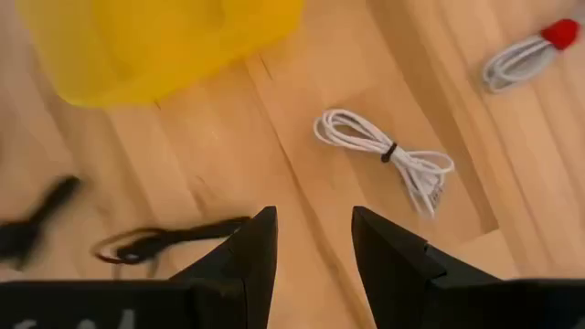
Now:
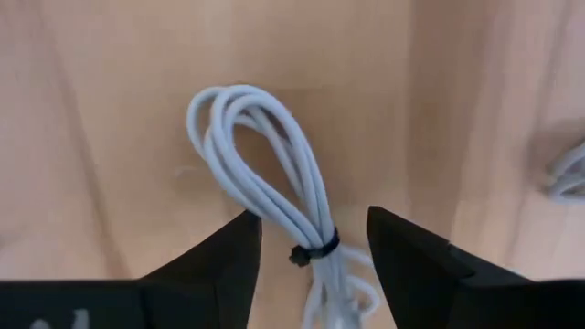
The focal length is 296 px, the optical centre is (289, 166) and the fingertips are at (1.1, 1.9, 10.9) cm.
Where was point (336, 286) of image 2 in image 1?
[413, 163]
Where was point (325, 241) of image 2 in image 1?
[390, 146]
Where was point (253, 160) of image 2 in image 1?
[346, 132]
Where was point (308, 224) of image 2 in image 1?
[379, 143]
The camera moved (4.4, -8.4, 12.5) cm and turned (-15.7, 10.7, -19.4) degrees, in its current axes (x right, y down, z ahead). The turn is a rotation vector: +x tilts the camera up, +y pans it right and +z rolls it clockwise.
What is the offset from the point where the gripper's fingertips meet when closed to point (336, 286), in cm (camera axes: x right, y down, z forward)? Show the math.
Match in image 1: (413, 163)
Lens distortion: small
Corrected for the turn = (413, 163) rotated by (15.7, -10.7, 19.4) degrees = (362, 115)
Parallax in y = 115 - 286 = -171 px
Pixels from centre = 115 - 166 = -51 px
Depth = (focal length × move down - pixels from centre × move ahead) / parallax = (296 × (-8.4) - (-51) × 12.5) / (-171) = (-2486.4 - (-637.5)) / (-171) = -1848.9 / (-171) = 10.8 cm
Right of the camera = (x - centre x) × depth / focal length = (336 - 289) × 10.8 / 296 = 1.7 cm
Down from the camera = (y - centre y) × depth / focal length = (286 - 166) × 10.8 / 296 = 4.4 cm
Offset = (right, down, depth) - fingertips = (1.7, 4.4, 10.8) - (1.1, 1.9, 10.9) = (0.6, 2.5, -0.1) cm
Would the fingertips close on that exact spot? no
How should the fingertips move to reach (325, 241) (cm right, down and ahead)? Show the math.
Match in image 1: (390, 146)
Lens distortion: small
Corrected for the turn = (390, 146) rotated by (15.7, -10.7, 19.4) degrees = (349, 92)
Parallax in y = 92 - 241 = -149 px
Pixels from centre = 92 - 166 = -74 px
Depth = (focal length × move down - pixels from centre × move ahead) / parallax = (296 × (-8.4) - (-74) × 12.5) / (-149) = (-2486.4 - (-925)) / (-149) = -1561.4 / (-149) = 10.5 cm
Right of the camera = (x - centre x) × depth / focal length = (325 - 289) × 10.5 / 296 = 1.3 cm
Down from the camera = (y - centre y) × depth / focal length = (241 - 166) × 10.5 / 296 = 2.7 cm
Offset = (right, down, depth) - fingertips = (1.3, 2.7, 10.5) - (1.1, 1.9, 10.9) = (0.2, 0.8, -0.4) cm
Would the fingertips close on that exact spot? yes
